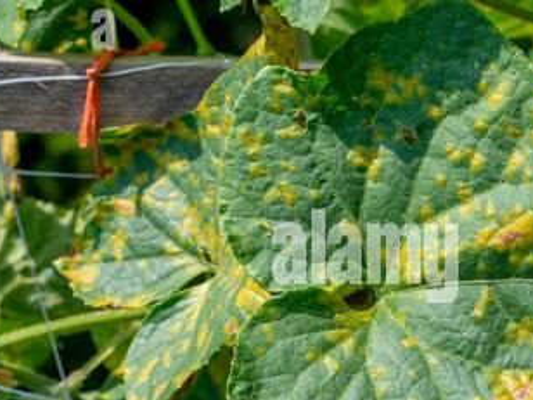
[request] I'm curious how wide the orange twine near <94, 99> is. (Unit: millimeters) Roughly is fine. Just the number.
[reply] 5
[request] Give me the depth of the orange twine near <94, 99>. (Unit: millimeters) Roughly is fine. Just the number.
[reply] 790
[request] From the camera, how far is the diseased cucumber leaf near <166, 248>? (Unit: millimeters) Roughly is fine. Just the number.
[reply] 799
